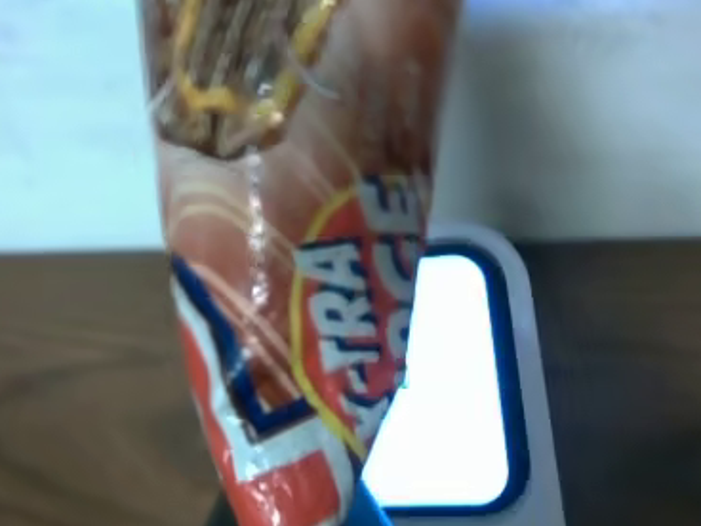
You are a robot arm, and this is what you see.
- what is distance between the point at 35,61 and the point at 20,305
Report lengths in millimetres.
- about 159 mm
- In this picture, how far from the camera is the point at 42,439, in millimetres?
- about 287 mm
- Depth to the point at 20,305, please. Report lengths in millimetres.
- about 337 mm
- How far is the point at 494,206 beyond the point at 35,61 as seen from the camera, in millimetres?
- about 52 mm
